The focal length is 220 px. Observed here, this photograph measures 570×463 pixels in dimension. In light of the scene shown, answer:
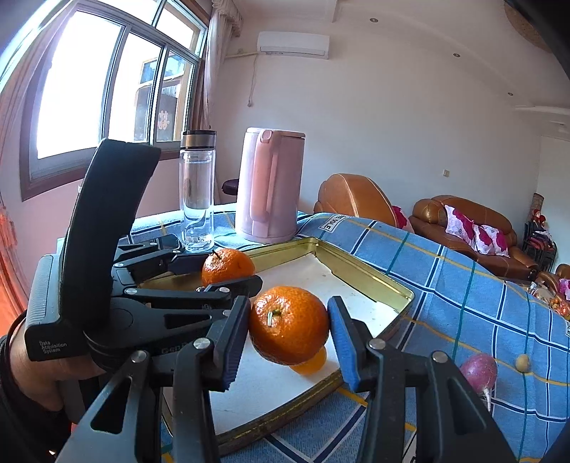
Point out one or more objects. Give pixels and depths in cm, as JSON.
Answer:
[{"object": "blue plaid cloth", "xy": [463, 278], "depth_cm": 29.0}]

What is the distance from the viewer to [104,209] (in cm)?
6.1

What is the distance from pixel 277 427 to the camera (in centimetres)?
12.6

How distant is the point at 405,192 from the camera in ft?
7.66

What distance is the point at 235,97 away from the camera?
205.6 centimetres

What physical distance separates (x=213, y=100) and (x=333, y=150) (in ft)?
4.69

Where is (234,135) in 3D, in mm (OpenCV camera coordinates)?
(-610, -1265, 2257)

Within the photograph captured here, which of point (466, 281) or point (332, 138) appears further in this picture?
point (332, 138)

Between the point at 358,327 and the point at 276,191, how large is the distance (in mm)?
344

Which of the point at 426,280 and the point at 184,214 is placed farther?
the point at 184,214

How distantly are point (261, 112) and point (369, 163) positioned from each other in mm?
1365

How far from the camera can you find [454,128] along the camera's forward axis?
1905mm

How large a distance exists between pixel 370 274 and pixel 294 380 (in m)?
0.18

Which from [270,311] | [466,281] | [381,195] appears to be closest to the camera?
[270,311]

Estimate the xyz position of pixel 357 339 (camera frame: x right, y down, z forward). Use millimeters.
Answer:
(28, 38, 79)

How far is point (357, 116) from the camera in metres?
2.06

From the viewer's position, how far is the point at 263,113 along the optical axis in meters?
2.13

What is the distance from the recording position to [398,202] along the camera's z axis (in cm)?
239.2
